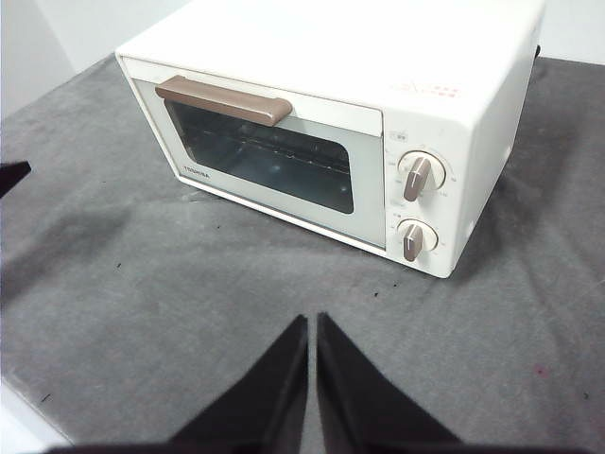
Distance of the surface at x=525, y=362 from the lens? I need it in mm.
Roughly 367mm.

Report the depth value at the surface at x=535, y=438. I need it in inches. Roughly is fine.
Roughly 13in.

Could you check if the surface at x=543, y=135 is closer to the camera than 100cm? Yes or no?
Yes.

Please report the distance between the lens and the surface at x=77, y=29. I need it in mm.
Roughly 1199mm.

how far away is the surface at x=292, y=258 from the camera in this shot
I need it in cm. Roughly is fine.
Roughly 48cm.

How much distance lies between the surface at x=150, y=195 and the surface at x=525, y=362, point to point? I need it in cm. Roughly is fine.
Roughly 49cm.

